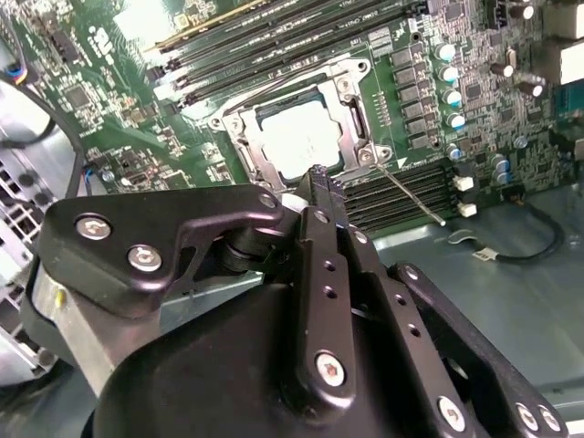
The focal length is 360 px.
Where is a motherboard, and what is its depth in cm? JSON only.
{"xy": [447, 96], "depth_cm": 20.5}
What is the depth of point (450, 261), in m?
0.23
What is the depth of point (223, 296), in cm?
28.4
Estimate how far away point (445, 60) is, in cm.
20.2
